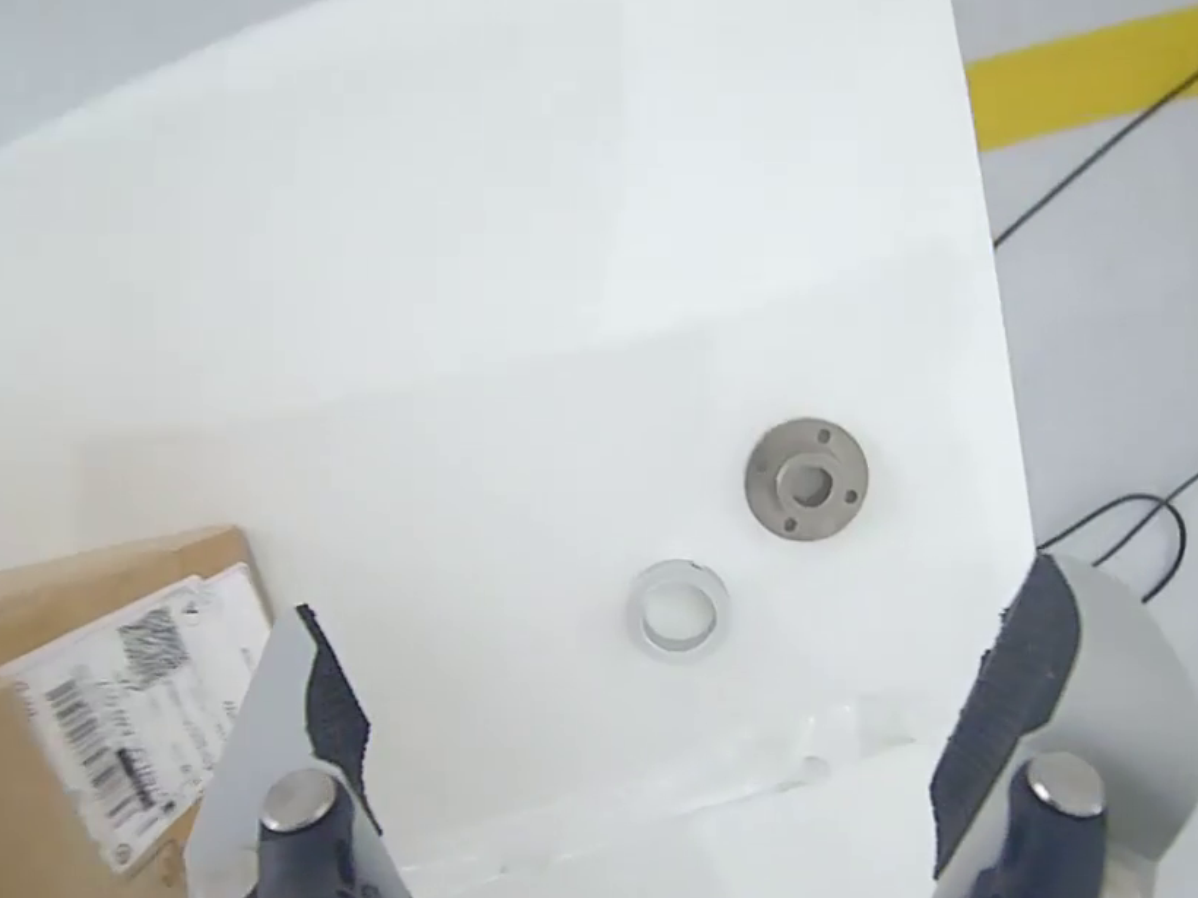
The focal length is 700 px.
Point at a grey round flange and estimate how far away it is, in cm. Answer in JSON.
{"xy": [805, 475], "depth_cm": 31.1}
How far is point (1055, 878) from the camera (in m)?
0.066
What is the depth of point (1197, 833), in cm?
101.8
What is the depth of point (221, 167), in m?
0.290
